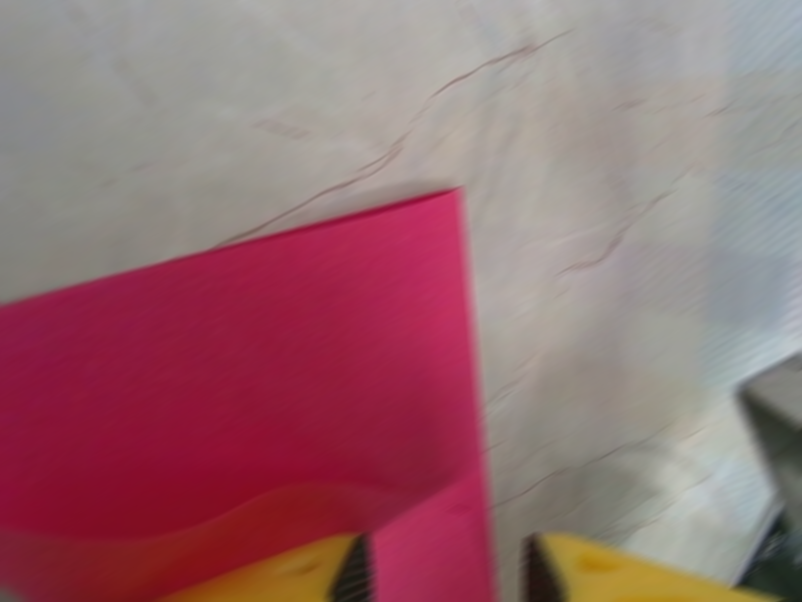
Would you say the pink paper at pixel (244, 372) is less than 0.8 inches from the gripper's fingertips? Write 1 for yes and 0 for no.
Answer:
0
